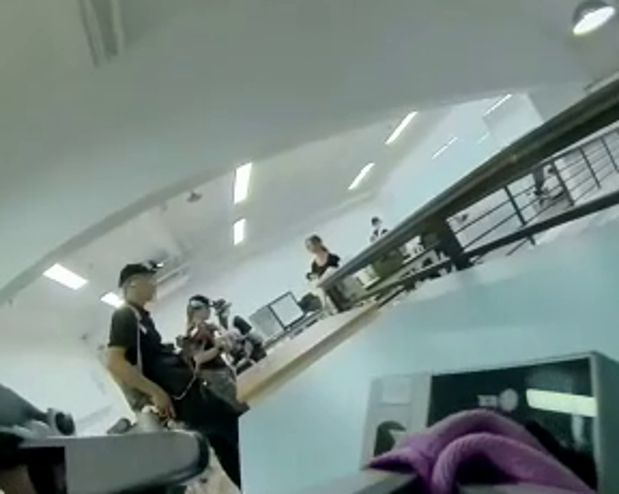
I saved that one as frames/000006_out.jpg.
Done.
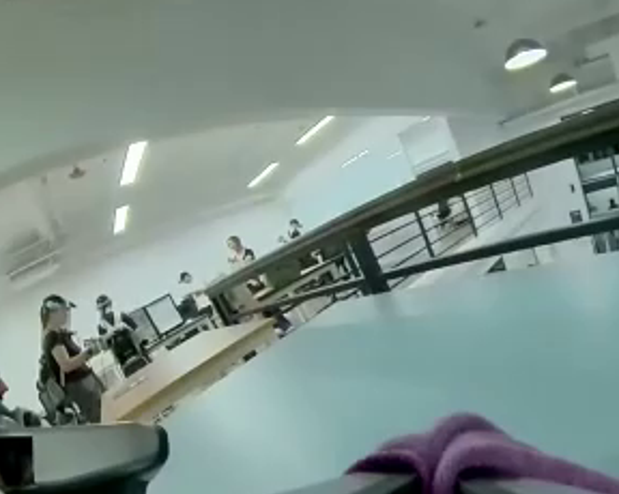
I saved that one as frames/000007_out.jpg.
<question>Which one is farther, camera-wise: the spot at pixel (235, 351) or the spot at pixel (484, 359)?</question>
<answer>The spot at pixel (235, 351) is farther.</answer>
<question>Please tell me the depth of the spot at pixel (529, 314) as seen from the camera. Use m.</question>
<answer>I'd say 0.39 m.</answer>
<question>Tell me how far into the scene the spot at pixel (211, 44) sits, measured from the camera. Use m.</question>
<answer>Somewhere near 2.48 m.</answer>
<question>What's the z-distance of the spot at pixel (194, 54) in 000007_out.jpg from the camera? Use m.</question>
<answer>2.42 m.</answer>
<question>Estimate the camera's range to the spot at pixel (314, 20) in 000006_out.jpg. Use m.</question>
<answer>About 2.79 m.</answer>
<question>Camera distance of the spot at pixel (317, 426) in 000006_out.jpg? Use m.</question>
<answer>Approximately 0.48 m.</answer>
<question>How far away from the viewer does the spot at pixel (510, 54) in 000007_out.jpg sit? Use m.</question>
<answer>Estimated at 2.95 m.</answer>
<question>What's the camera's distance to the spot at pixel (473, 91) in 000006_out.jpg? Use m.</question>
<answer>I'd say 3.47 m.</answer>
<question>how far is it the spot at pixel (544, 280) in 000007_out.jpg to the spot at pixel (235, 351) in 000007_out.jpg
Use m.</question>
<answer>~1.21 m</answer>
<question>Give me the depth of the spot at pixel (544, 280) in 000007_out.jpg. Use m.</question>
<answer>About 0.48 m.</answer>
